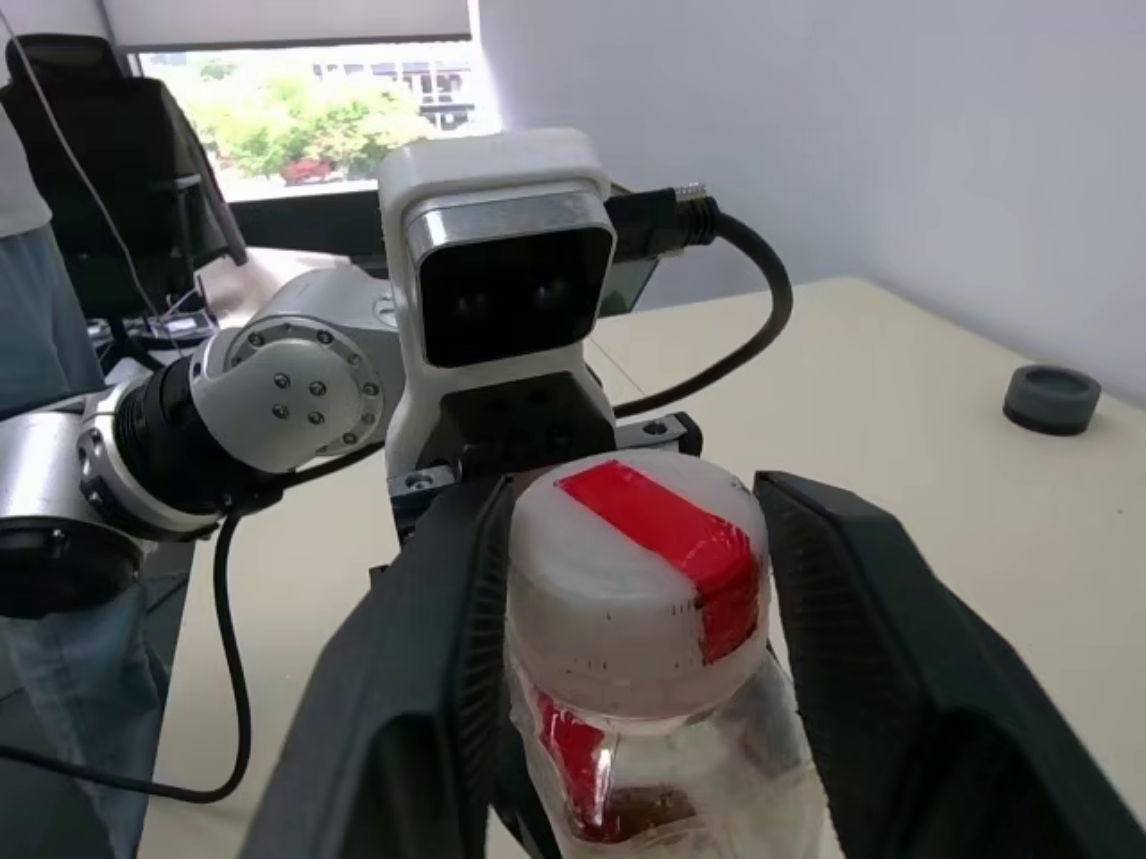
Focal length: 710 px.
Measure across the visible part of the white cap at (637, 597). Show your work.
Physical size ≈ 3.8 cm
Endpoints: (637, 451), (637, 718)
Apparent size = 718 − 451 = 267 px
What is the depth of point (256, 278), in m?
1.468
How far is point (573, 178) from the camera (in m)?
0.143
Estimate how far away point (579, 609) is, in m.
0.085
